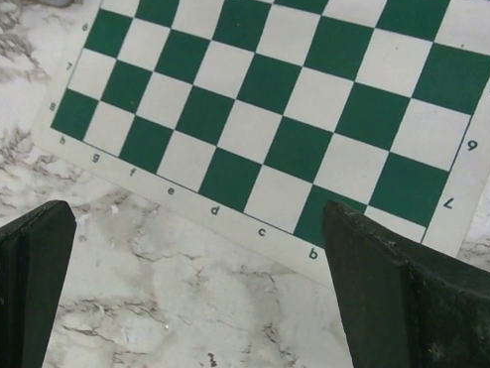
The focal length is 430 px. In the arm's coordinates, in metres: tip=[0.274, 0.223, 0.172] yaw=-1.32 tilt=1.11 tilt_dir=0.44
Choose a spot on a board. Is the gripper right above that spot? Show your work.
Board: at (303, 50)
Spot straight below the gripper: (284, 227)
Error right in the image ≈ 0.020 m
Error up in the image ≈ 0.122 m
Image right, in the arm's axes = (cos(yaw), sin(yaw)) = (cos(-1.32), sin(-1.32)) = (0.248, -0.969)
Image up, in the arm's axes = (-sin(yaw), cos(yaw)) = (0.969, 0.248)
Move = error right × image right + error up × image up = 0.020 × (0.248, -0.969) + 0.122 × (0.969, 0.248) = (0.123, 0.011) m
New position = tip + move = (0.274, 0.223) + (0.123, 0.011) = (0.397, 0.234) m
Distance to move = √(0.123² + 0.011²) = 0.123 m
Lined up (within 0.02 m)? 0.123 ≥ 0.02, so no
